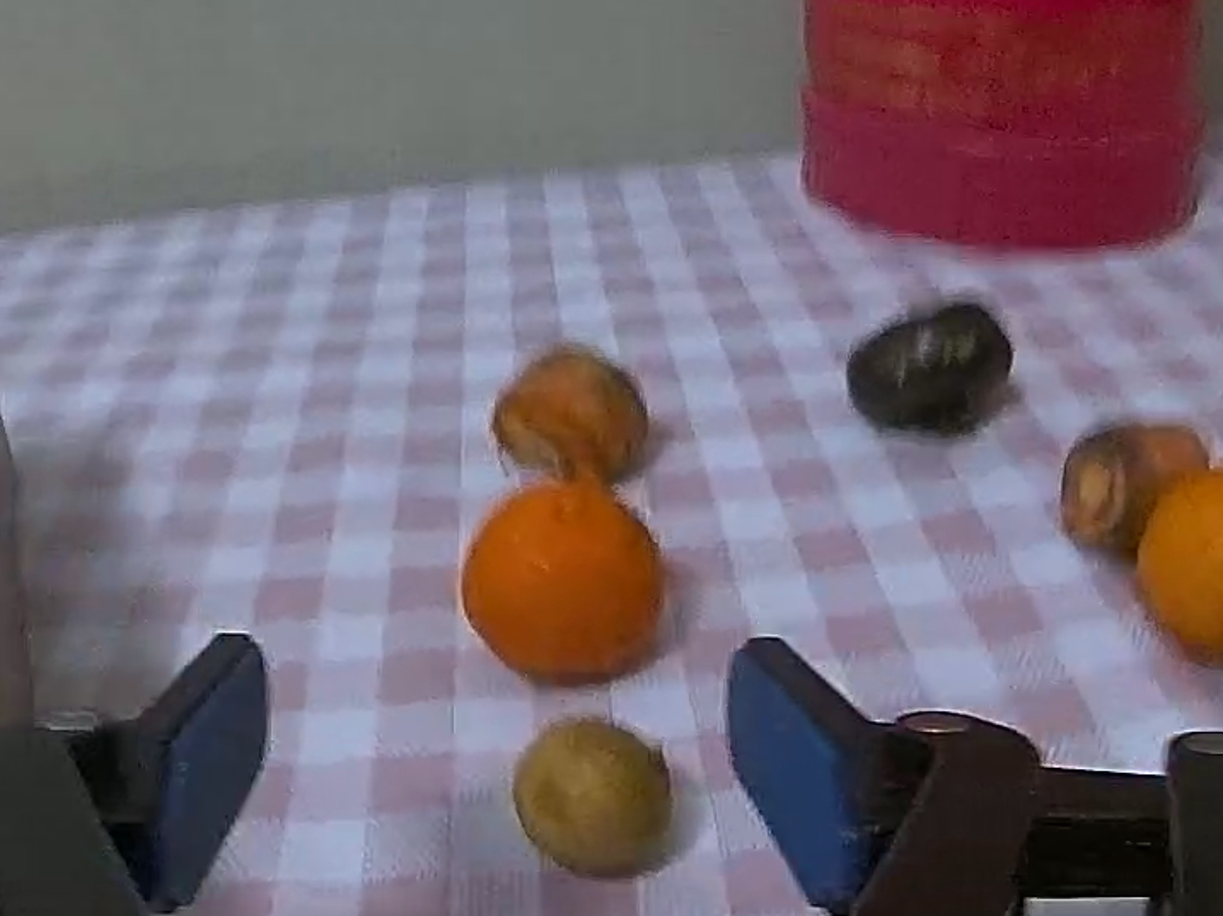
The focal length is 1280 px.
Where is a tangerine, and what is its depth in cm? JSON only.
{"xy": [560, 575], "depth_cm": 22.7}
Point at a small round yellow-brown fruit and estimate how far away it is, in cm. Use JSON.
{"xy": [587, 790], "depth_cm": 18.4}
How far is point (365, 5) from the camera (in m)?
0.506
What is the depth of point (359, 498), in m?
0.304
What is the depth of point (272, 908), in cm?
19.3
